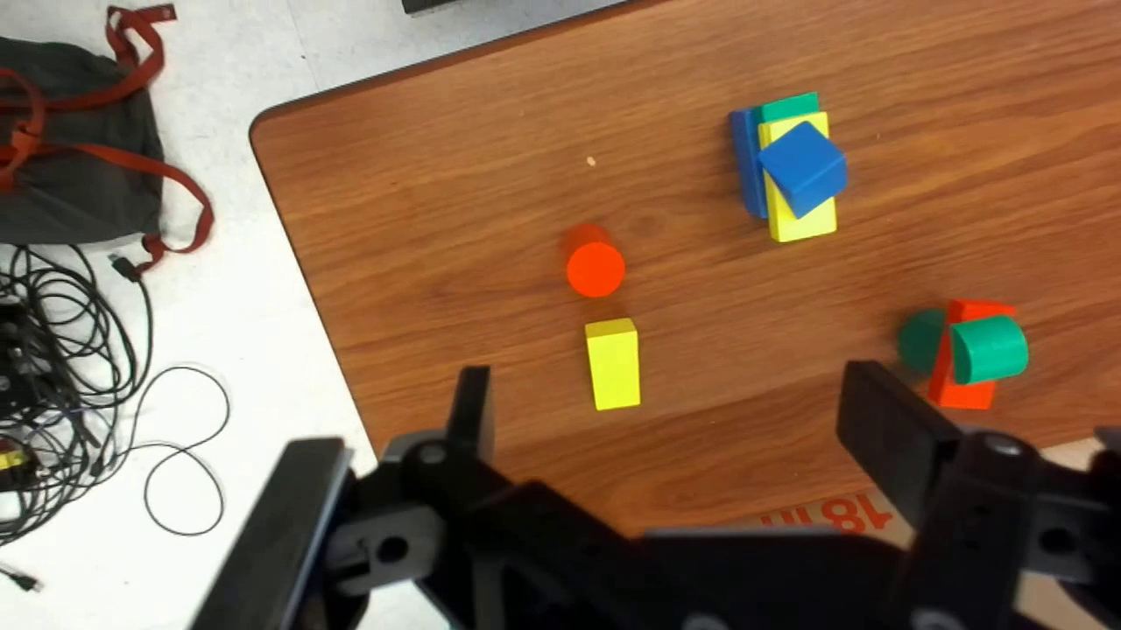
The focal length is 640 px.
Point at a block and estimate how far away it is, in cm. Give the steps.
Position in the image: (613, 335)
Opposite edges: (590, 367), (637, 361)
Apparent size = √((637 - 590)² + (367 - 361)²) = 47 px
True size ≈ 2.9 cm
Distance = focal length · true size / apparent size = 640 · 2.9 / 47 = 39.5 cm
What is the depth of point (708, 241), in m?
0.393
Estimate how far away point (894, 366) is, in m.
0.425
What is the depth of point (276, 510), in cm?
9.8
